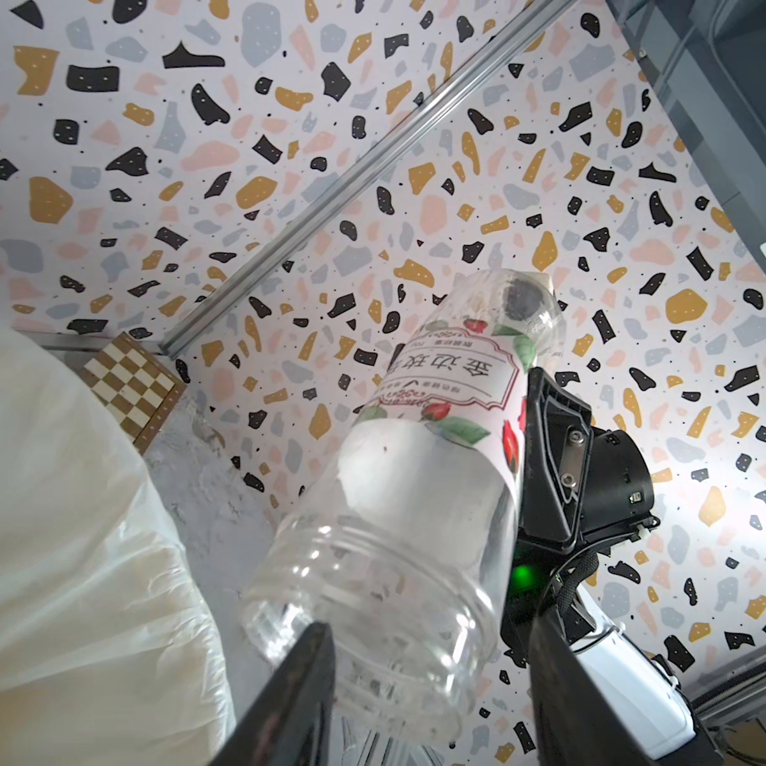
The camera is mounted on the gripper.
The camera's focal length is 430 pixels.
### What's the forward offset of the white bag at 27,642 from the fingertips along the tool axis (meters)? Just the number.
0.079

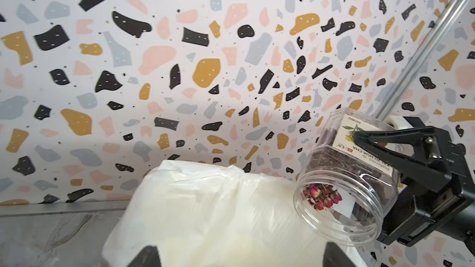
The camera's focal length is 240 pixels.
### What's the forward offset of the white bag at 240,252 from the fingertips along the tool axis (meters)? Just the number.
0.176

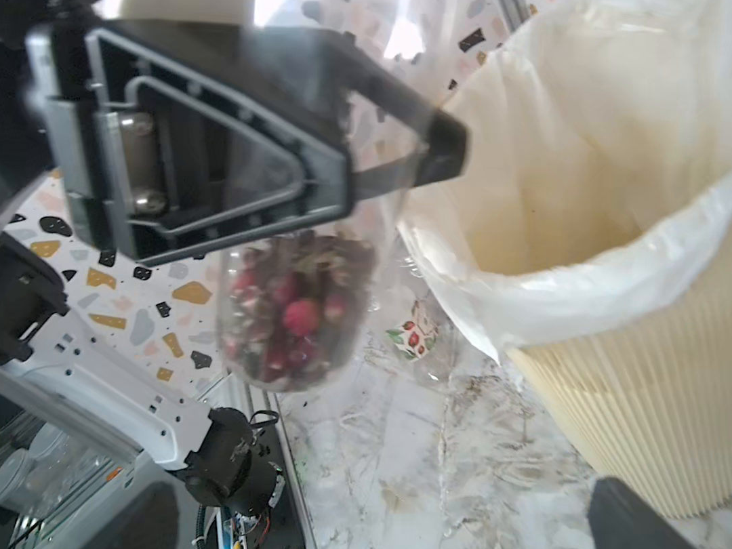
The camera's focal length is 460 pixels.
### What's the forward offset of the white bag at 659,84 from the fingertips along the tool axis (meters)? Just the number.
0.306

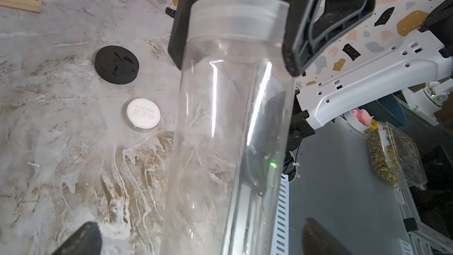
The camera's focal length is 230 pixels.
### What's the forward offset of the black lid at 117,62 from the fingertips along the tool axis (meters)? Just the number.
0.393

